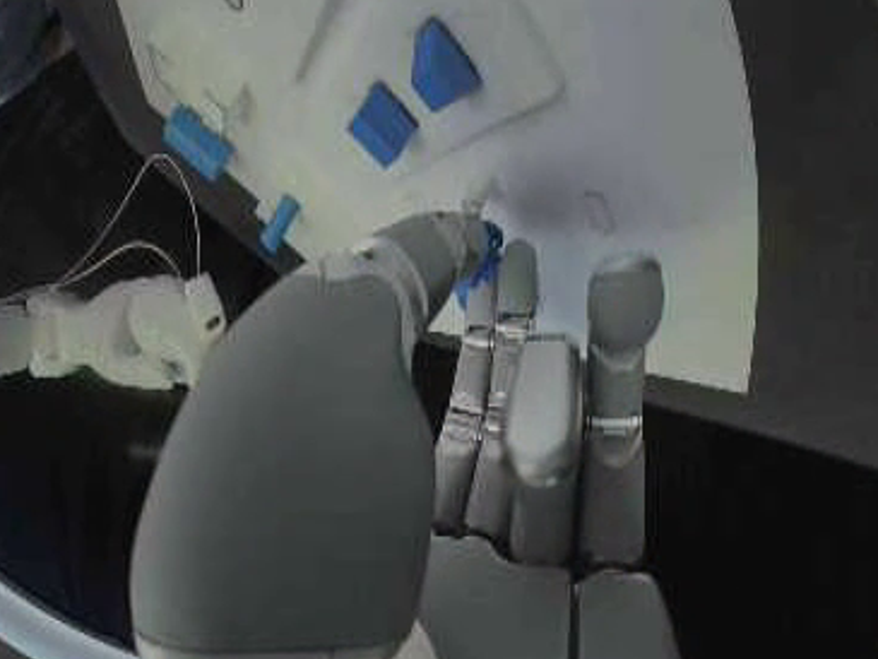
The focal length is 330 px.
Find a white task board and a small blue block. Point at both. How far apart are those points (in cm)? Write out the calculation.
White task board: at (559, 49), depth ≈ 7.3 cm
Small blue block: at (381, 126), depth ≈ 11.4 cm
Difference in the image plane ≈ 5.3 cm
Depth difference = 11.4 - 7.3 = 4.1 cm
Distance = sqrt(difference in the image plane^2 + depth difference^2) = sqrt(5.3^2 + 4.1^2) = 6.7 cm
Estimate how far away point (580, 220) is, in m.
0.122
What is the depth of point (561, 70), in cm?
7.8
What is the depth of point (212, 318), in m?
0.332
